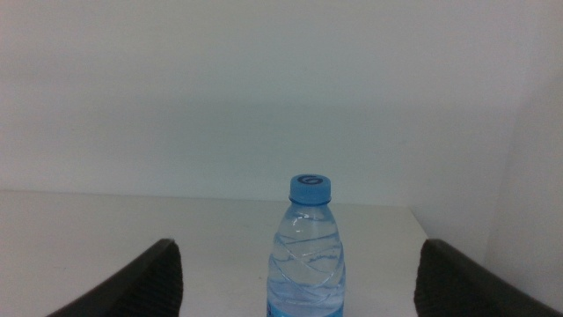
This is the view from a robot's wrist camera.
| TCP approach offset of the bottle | 15 cm |
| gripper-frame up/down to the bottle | Down 11 cm |
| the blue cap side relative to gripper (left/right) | Right |
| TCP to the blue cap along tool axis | 17 cm |
